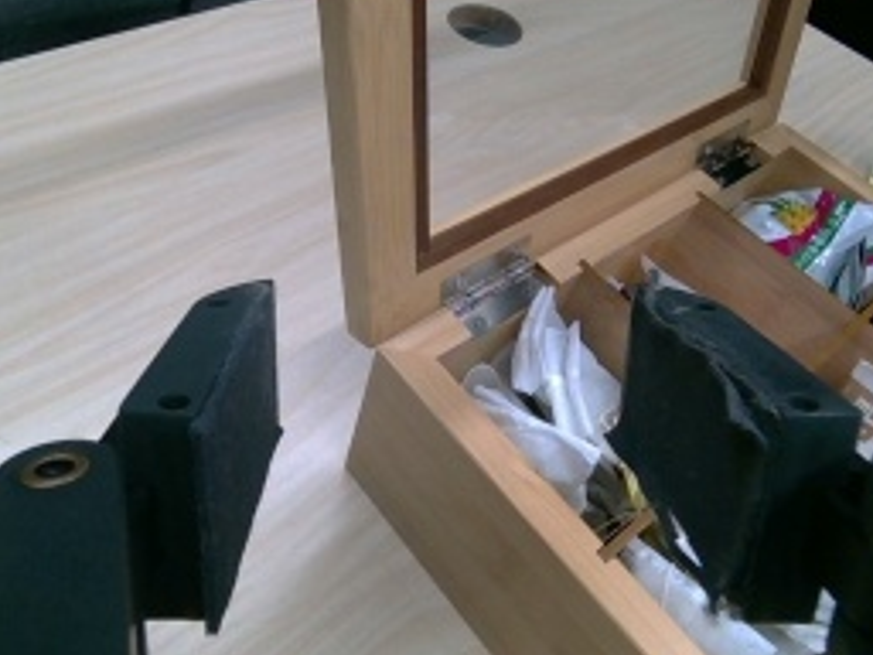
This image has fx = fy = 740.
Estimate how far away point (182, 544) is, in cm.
7.3
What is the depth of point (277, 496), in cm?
25.6
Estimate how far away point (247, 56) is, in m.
0.413
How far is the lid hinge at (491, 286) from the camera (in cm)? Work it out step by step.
Actual size ≈ 2.0 cm
Endpoints: (479, 262), (508, 320)
Size in pixels = √((508 - 479)² + (320 - 262)²) = 65 px
Depth = focal length × actual size / size in pixels = 740 × 2.0 / 65 = 22.8 cm
